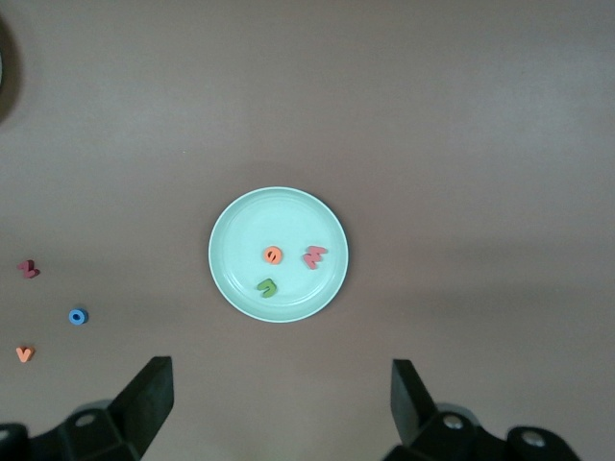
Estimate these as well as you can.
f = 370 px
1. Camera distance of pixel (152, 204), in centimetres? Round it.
54 centimetres.
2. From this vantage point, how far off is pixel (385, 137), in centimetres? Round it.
51 centimetres.
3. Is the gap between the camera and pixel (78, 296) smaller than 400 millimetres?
No.
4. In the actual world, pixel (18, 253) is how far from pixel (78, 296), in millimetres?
110 millimetres.
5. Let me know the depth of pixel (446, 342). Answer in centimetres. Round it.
56 centimetres.
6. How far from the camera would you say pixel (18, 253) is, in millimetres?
567 millimetres.
